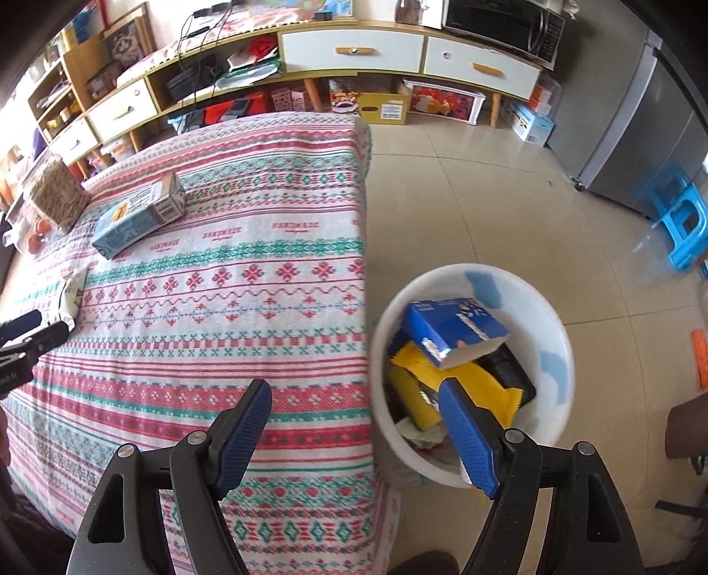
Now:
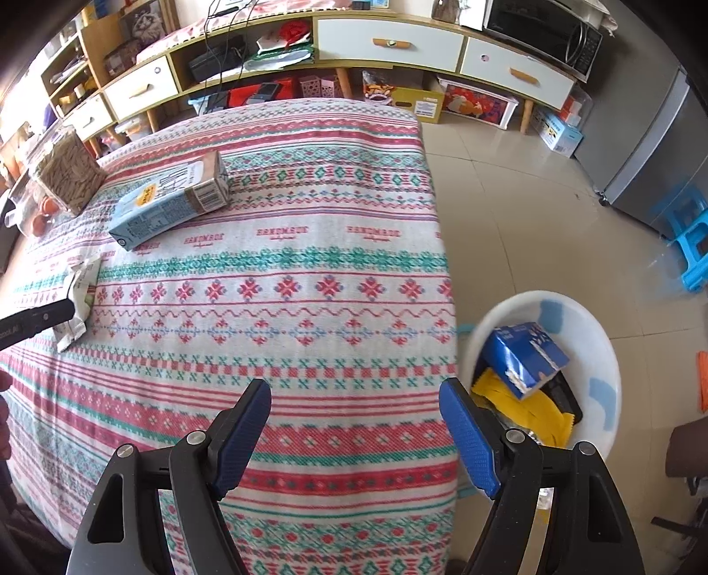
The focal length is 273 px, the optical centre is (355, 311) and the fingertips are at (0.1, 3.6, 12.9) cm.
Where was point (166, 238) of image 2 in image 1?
[137, 246]
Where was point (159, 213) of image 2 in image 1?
[130, 226]
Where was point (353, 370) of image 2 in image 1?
[267, 339]
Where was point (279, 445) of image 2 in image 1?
[209, 404]
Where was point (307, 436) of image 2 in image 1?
[229, 395]
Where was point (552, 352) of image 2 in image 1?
[487, 325]
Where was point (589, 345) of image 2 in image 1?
[533, 317]
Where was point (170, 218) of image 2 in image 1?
[139, 230]
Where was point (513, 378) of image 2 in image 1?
[429, 347]
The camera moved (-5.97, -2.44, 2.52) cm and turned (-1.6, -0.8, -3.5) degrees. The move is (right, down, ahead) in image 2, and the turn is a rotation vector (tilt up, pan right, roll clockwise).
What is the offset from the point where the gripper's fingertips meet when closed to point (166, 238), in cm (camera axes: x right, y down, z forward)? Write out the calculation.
Match in image 1: (137, 246)
Lens distortion: too large to triangulate
Depth by eye ~ 20.0 cm
Right of the camera ~ -17.4 cm
Down from the camera ~ -6.7 cm
From the fingertips = (right, down, depth) - fingertips = (-17.4, -6.7, 20.0) - (0.1, 3.6, 12.9) = (-17.5, -10.3, 7.1) cm
Is that point where the fingertips would close? no
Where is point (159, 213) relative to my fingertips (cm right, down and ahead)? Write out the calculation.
Match in image 1: (130, 226)
Lens distortion: too large to triangulate
Depth by eye ~ 17.6 cm
Right of the camera ~ -16.5 cm
Down from the camera ~ -8.2 cm
From the fingertips = (right, down, depth) - fingertips = (-16.5, -8.2, 17.6) - (0.1, 3.6, 12.9) = (-16.6, -11.8, 4.7) cm
Is that point where the fingertips would close? no
